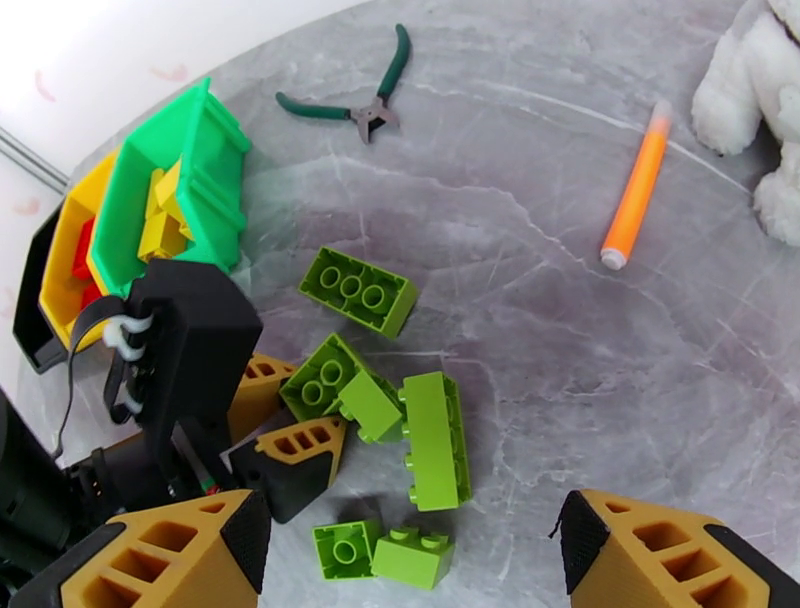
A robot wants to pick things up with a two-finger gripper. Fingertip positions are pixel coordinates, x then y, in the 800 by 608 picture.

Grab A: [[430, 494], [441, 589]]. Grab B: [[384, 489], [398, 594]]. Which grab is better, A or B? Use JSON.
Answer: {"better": "B", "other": "blocked"}

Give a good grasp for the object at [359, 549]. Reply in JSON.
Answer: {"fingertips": [[382, 497], [392, 589]]}

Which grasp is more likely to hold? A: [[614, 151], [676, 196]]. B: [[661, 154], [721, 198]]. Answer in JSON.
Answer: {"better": "A", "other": "finger_hits_object"}

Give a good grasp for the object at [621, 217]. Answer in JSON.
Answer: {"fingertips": [[618, 166], [670, 188]]}

